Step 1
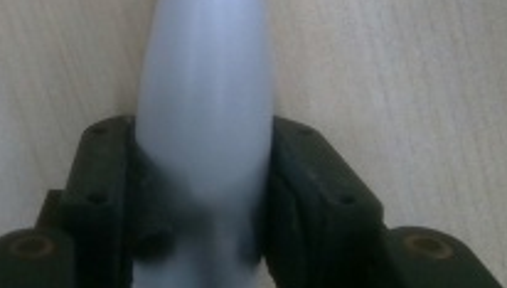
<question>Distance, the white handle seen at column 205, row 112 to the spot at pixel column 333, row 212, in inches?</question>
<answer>0.9 inches</answer>
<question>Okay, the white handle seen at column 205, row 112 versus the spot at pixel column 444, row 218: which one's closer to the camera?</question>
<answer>the white handle seen at column 205, row 112</answer>
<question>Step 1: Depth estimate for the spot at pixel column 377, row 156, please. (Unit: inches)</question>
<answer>4.6 inches</answer>
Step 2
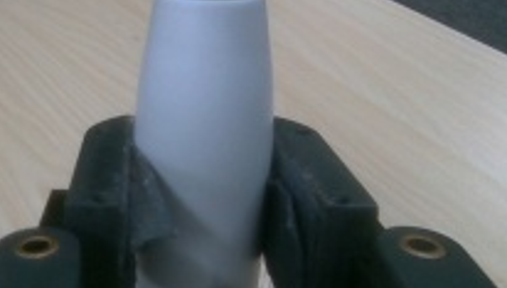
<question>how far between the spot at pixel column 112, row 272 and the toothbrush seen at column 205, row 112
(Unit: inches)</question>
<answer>1.1 inches</answer>
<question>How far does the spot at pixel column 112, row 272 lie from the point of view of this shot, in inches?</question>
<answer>2.8 inches</answer>
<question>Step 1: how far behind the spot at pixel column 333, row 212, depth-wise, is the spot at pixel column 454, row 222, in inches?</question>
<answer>2.0 inches</answer>
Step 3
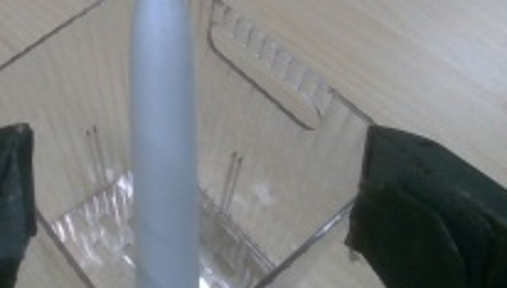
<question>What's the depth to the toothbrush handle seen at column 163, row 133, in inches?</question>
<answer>7.3 inches</answer>
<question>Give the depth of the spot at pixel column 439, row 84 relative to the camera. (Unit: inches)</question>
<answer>13.3 inches</answer>
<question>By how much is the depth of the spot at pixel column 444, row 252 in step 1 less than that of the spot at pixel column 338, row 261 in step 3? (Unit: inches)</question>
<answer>7.6 inches</answer>
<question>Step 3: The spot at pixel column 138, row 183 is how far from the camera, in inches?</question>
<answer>7.5 inches</answer>
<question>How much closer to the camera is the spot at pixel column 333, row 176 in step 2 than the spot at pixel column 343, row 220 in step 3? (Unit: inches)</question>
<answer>2.8 inches</answer>
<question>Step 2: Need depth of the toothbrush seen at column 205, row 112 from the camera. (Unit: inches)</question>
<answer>3.2 inches</answer>
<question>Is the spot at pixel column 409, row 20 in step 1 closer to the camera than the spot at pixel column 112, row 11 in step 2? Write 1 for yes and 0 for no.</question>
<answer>1</answer>
